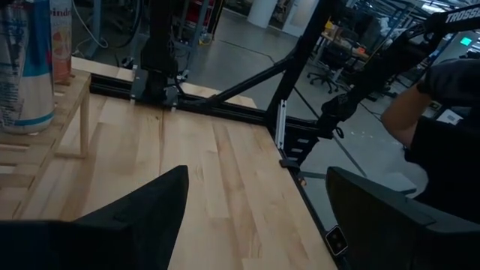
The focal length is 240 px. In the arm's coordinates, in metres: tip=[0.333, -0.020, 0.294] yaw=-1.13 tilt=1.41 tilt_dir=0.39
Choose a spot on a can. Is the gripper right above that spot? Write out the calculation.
Can: pixel (27, 106)
Where the gripper would land: below the picture
Offset right in the picture ≈ -0.197 m
Offset up in the picture ≈ 0.124 m
Picture right, in the arm's axes = (cos(yaw), sin(yaw)) = (cos(-1.13), sin(-1.13)) = (0.427, -0.904)
Picture up, in the arm's axes = (-sin(yaw), cos(yaw)) = (0.904, 0.427)
Move = offset right × picture right + offset up × picture up = -0.197 × (0.427, -0.904) + 0.124 × (0.904, 0.427) = (0.028, 0.231) m
Goal = tip + move = (0.333, -0.020) + (0.028, 0.231) = (0.361, 0.211) m
Distance to move = √(0.028² + 0.231²) = 0.233 m
Lined up (within 0.02 m)? 0.233 ≥ 0.02, so no
